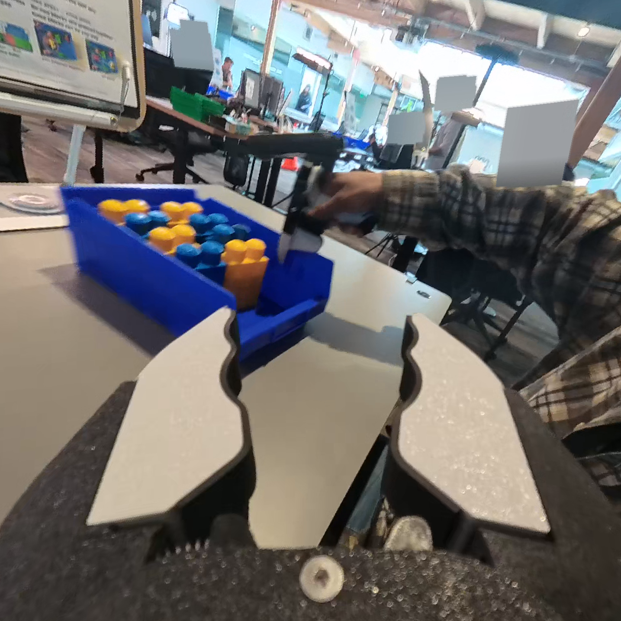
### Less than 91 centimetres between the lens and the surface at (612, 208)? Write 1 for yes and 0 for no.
1

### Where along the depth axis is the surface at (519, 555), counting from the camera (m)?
0.052

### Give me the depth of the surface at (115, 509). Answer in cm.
6.0

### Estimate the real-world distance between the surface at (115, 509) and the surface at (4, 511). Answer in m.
0.247

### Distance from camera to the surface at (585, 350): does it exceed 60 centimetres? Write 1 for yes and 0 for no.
0

